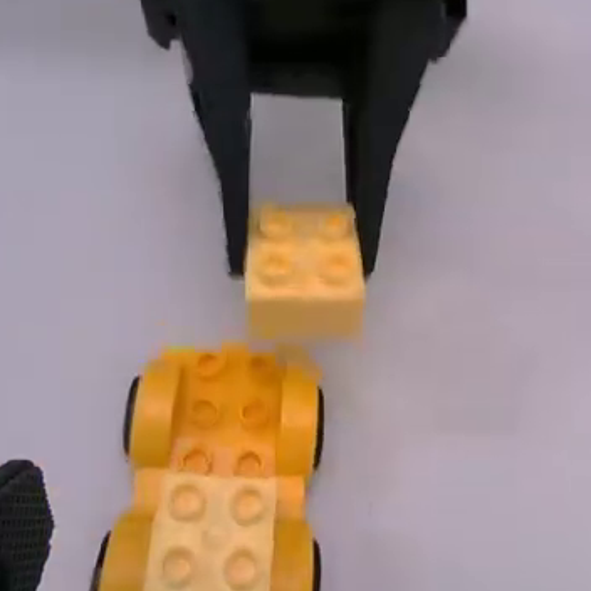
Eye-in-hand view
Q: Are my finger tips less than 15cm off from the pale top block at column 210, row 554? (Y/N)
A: Y.
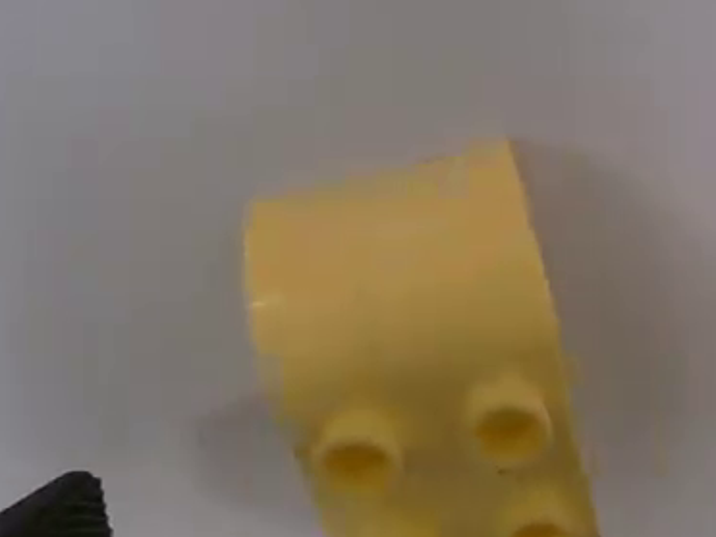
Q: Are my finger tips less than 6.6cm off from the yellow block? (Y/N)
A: Y.
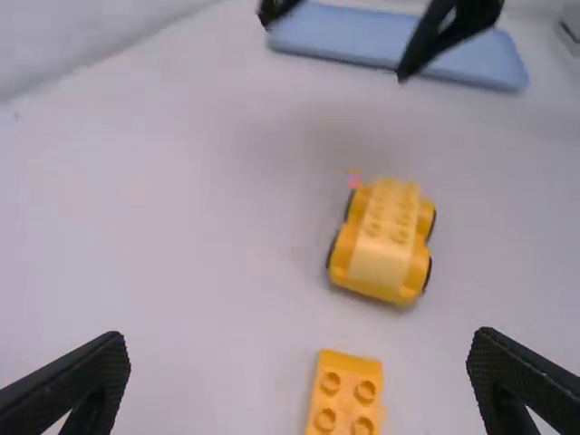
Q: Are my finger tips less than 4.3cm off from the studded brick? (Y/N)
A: N.
